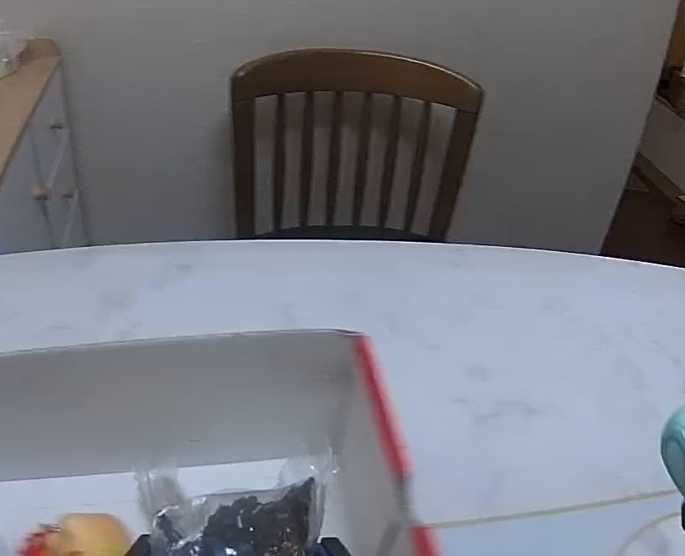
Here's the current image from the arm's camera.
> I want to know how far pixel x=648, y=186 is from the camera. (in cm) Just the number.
280.8
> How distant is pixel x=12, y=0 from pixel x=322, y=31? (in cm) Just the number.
55.9
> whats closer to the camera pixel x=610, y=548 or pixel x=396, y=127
pixel x=610, y=548
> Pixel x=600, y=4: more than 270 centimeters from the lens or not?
nope
